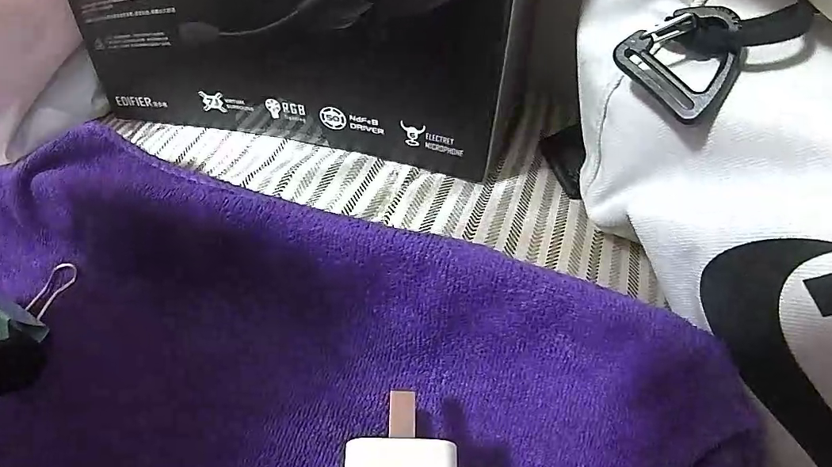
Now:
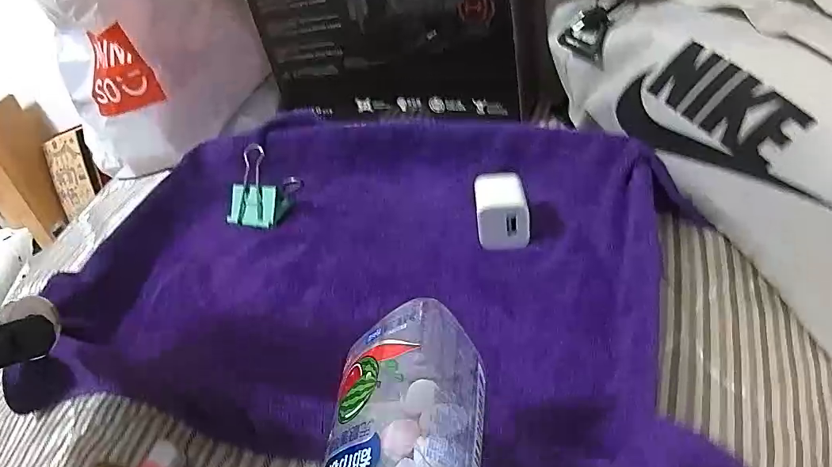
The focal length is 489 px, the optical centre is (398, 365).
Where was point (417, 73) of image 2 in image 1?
[309, 57]
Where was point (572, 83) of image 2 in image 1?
[610, 138]
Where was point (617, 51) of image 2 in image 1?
[747, 135]
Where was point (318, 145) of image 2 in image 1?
[99, 213]
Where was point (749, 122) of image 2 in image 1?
out of view
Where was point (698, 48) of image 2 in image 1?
out of view
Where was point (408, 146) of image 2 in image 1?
[241, 252]
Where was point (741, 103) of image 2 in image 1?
out of view
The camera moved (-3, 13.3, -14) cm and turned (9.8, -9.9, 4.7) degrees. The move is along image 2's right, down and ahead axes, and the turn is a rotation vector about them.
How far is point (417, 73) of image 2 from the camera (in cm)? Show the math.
In image 1: (309, 57)
Lens distortion: too large to triangulate
Estimated depth: about 31.9 cm
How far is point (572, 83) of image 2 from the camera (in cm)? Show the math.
In image 1: (610, 138)
Lens distortion: too large to triangulate
Estimated depth: about 27.1 cm
